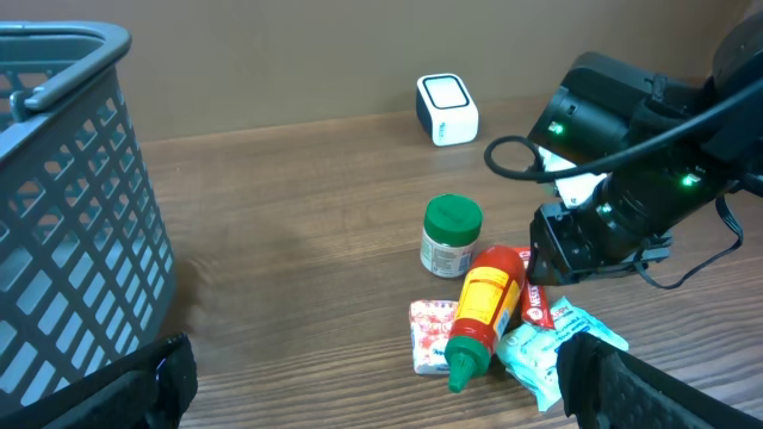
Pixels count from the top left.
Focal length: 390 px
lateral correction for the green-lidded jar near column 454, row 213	Right
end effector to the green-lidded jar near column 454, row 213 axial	13.1 inches
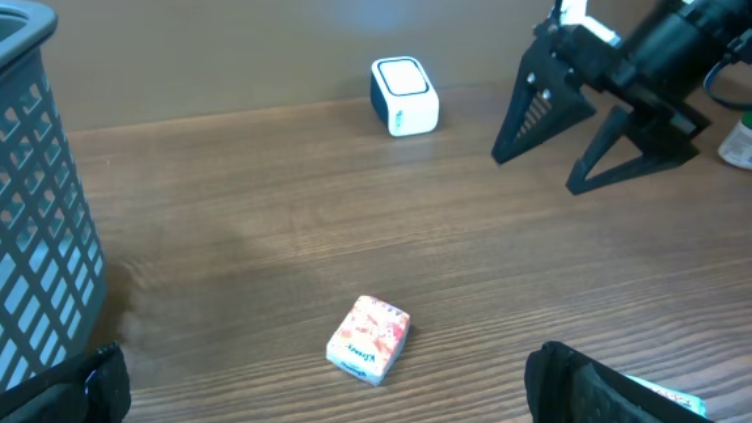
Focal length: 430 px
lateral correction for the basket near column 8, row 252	Left
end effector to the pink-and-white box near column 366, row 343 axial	9.1 inches
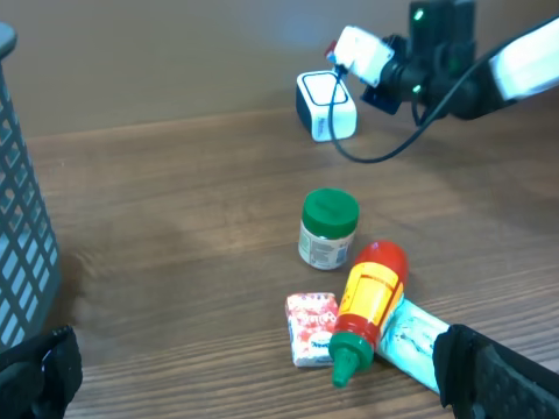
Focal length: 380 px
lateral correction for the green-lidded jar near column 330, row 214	Right
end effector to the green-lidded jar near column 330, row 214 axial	12.7 inches
